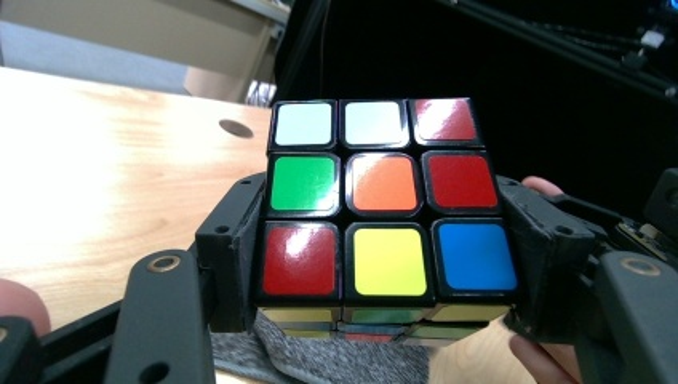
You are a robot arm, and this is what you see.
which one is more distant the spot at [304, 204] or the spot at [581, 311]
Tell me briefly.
Farther: the spot at [304, 204]
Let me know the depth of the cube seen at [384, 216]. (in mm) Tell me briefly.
The depth is 87 mm.
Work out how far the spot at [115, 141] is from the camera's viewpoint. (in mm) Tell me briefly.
326 mm.
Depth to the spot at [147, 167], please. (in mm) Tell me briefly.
Its depth is about 317 mm.
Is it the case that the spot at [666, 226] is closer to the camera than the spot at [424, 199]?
nope
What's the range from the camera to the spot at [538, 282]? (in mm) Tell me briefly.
That's 71 mm.
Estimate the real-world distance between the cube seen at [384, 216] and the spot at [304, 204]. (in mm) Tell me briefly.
Straight line: 21 mm.
